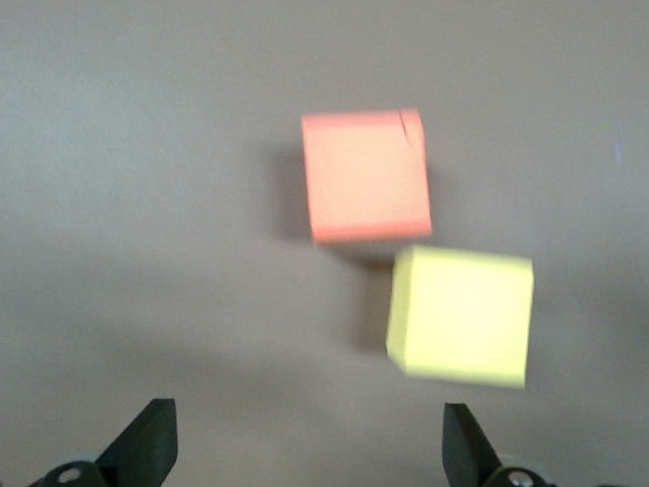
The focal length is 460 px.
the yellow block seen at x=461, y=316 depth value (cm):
23
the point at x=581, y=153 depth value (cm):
30
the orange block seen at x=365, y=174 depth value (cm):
23
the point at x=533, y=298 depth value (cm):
29
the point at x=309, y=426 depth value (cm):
28
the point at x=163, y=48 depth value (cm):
30
